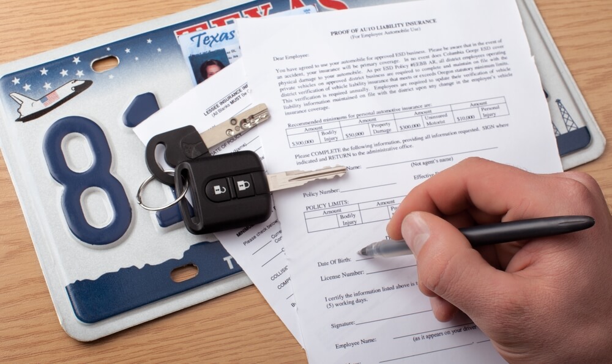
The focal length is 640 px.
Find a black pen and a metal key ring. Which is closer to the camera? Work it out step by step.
Black pen: pixel (495, 234), depth ≈ 29.9 cm
Metal key ring: pixel (163, 207), depth ≈ 34.9 cm
Compare the depths: 29.9 < 34.9
Closer: black pen
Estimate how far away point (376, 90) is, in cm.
38.2
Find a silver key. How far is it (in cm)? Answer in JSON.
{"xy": [197, 141], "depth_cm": 36.1}
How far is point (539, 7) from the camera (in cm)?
41.6
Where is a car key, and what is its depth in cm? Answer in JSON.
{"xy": [234, 189], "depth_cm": 34.8}
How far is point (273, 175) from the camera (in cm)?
35.7
